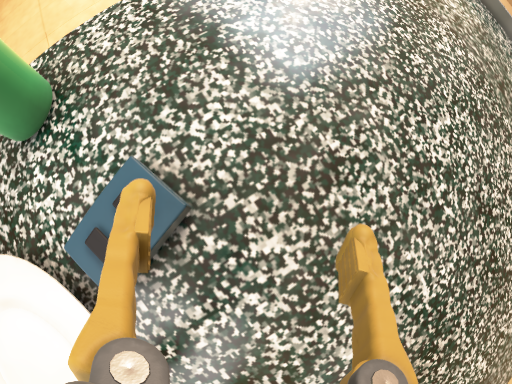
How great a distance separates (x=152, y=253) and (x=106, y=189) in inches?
2.23

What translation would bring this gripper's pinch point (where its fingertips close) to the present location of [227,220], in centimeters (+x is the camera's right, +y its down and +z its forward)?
(-2.0, 0.4, 6.2)

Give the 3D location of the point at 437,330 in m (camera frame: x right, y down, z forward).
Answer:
(0.190, 0.145, 0.200)

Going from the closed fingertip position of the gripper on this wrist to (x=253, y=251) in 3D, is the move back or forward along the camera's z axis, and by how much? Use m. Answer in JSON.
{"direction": "forward", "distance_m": 0.060}

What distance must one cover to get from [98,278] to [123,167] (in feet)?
0.269

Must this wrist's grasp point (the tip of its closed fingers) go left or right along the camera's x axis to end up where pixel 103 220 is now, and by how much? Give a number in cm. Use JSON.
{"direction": "left", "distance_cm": 10.5}

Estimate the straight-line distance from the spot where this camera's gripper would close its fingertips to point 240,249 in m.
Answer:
0.066

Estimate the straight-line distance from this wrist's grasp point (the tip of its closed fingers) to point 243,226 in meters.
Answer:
0.063

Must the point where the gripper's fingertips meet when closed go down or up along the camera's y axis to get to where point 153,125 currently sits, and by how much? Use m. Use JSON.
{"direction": "up", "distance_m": 0.073}

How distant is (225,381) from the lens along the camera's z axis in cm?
17.8

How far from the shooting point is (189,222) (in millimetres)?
193

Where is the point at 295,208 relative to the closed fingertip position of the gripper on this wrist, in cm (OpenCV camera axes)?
(3.3, -0.5, 6.8)

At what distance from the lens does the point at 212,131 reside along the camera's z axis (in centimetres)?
20.4

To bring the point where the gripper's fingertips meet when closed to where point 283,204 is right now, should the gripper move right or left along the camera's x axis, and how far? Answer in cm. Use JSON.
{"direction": "right", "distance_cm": 2.3}

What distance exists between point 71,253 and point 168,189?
0.299ft

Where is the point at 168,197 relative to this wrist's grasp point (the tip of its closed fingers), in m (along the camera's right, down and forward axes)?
(-0.057, -0.014, 0.034)

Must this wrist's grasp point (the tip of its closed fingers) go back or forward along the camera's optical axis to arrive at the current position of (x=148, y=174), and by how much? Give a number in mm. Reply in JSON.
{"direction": "forward", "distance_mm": 35}

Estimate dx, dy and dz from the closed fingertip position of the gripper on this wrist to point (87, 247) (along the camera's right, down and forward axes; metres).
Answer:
(-0.119, 0.022, 0.023)

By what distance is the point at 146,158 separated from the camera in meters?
0.196

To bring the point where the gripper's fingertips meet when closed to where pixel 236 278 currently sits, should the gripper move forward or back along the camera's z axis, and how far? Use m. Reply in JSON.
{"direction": "forward", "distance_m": 0.057}
